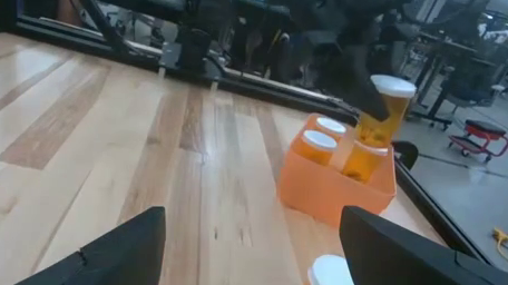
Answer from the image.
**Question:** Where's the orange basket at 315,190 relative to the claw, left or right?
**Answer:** right

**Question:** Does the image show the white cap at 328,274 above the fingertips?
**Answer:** no

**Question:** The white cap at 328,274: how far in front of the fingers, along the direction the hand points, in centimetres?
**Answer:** approximately 11.1 cm

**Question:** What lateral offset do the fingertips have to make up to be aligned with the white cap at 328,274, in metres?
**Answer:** right by 0.065 m

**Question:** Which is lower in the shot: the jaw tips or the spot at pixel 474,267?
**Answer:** the spot at pixel 474,267

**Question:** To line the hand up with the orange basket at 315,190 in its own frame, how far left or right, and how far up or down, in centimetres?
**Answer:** right by 10.2 cm, down by 12.8 cm

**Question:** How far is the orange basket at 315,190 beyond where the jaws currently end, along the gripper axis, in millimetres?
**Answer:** approximately 283 mm

